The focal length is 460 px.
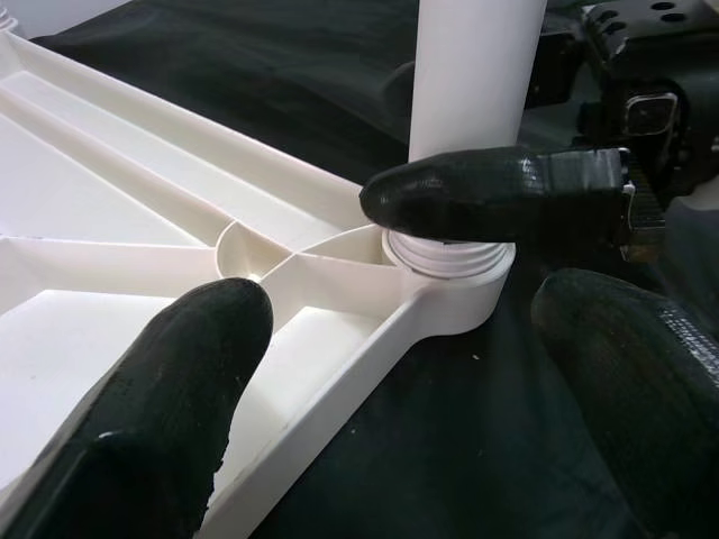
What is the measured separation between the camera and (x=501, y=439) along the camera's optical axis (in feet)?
0.54

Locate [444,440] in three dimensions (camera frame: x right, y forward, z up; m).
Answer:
(0.028, 0.163, -0.062)

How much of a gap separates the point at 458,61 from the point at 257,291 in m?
0.08

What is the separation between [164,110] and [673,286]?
296 mm

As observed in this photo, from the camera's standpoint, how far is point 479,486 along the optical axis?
5.99 inches

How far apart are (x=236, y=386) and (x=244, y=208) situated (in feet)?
0.58

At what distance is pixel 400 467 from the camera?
157 mm

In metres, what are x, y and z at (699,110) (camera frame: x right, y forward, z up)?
(0.092, 0.125, 0.043)

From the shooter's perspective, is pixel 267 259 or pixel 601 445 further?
pixel 267 259

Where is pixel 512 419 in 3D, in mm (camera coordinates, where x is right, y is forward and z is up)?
(54, 168, -56)

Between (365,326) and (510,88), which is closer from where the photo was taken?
(510,88)

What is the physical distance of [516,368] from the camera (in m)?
0.18

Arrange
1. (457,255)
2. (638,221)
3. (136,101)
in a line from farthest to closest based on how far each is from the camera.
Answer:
(136,101), (457,255), (638,221)

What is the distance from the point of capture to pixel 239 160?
0.26 metres

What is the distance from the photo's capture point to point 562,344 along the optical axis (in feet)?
0.28

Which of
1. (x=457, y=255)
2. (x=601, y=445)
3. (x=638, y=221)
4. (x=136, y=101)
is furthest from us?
(x=136, y=101)

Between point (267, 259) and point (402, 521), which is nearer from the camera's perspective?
point (402, 521)

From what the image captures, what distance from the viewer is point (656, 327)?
6.9 centimetres

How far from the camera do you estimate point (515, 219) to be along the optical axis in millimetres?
118

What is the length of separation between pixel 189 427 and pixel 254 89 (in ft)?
1.13

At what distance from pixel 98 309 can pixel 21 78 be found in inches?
11.48

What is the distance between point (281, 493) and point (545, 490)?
3.44 inches

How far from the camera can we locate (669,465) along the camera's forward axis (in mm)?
62
